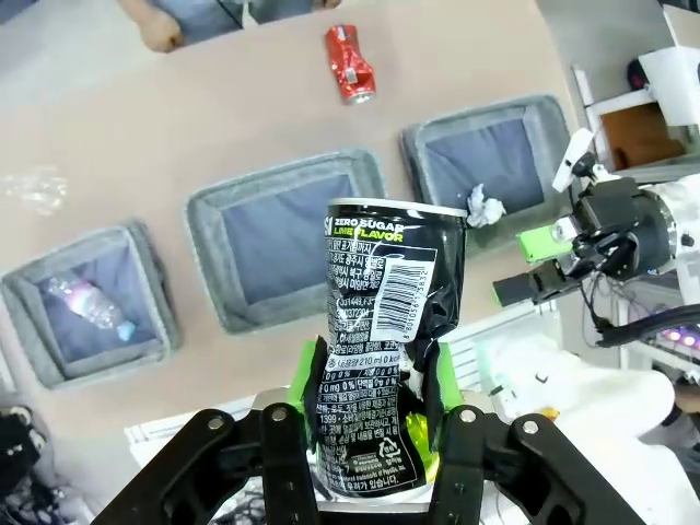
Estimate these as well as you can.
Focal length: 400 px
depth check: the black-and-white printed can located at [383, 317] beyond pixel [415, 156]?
no

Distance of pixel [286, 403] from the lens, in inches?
around 4.5 inches

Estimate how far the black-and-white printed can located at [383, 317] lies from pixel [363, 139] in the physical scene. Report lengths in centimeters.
around 53.7 centimeters

